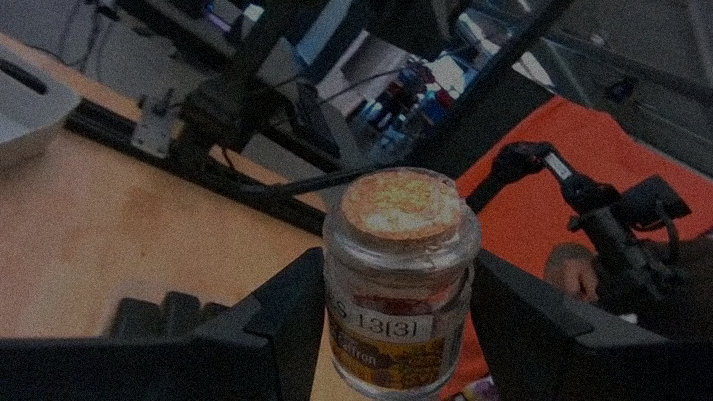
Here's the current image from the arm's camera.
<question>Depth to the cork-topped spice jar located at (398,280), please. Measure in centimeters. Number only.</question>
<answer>7.6</answer>
